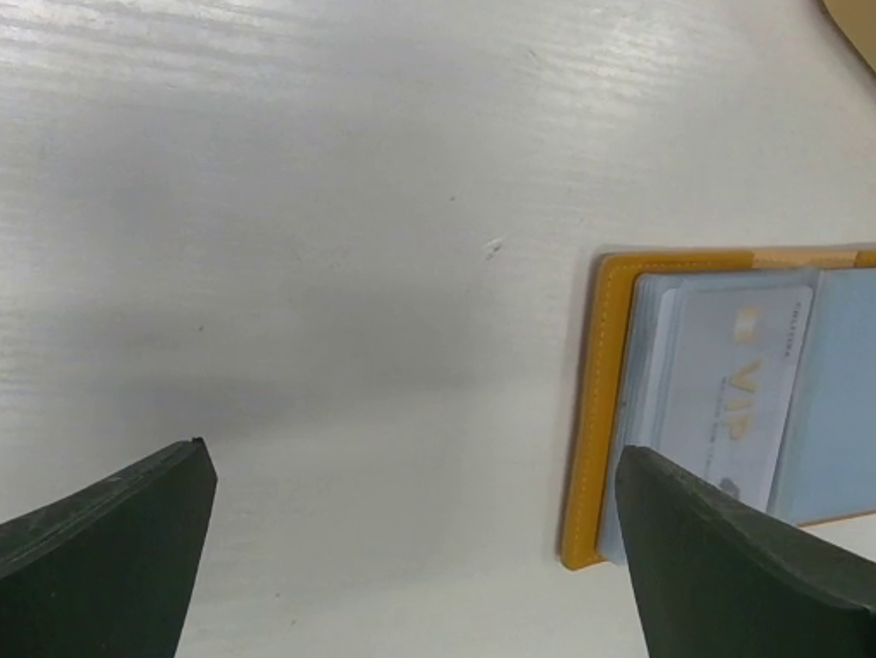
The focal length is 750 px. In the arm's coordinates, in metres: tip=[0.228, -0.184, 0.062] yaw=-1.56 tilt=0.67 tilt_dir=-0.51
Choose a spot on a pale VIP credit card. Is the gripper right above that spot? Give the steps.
Pale VIP credit card: pixel (741, 327)
Where the gripper would land: (347, 373)
Offset right in the picture ≈ 0.120 m
Offset up in the picture ≈ 0.005 m
Picture right, in the arm's axes = (cos(yaw), sin(yaw)) = (cos(-1.56), sin(-1.56)) = (0.011, -1.000)
Picture up, in the arm's axes = (-sin(yaw), cos(yaw)) = (1.000, 0.011)
Move = offset right × picture right + offset up × picture up = 0.120 × (0.011, -1.000) + 0.005 × (1.000, 0.011) = (0.006, -0.120) m
Target = tip + move = (0.228, -0.184) + (0.006, -0.120) = (0.234, -0.304) m
Distance to move = √(0.006² + (-0.120)²) = 0.120 m
Lined up (within 0.02 m)? 0.120 ≥ 0.02, so no
